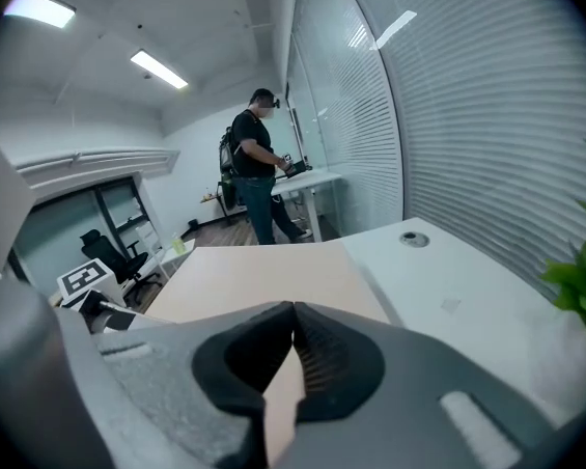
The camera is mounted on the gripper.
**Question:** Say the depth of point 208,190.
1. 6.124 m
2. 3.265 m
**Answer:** 2

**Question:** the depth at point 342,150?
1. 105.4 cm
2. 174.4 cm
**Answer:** 1

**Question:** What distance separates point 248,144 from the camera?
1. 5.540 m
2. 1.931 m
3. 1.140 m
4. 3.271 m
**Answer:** 3

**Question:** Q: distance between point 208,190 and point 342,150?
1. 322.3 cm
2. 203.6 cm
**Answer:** 1

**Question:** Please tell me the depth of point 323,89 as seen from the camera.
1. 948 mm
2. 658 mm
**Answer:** 1

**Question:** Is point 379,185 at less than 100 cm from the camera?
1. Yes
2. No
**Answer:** 1

